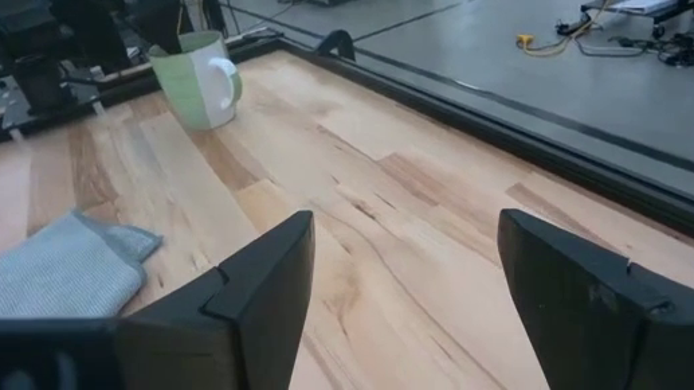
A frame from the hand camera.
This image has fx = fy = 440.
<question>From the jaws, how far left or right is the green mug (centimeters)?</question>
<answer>20.5 centimetres to the left</answer>
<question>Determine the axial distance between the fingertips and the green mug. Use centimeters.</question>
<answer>39.8 centimetres</answer>
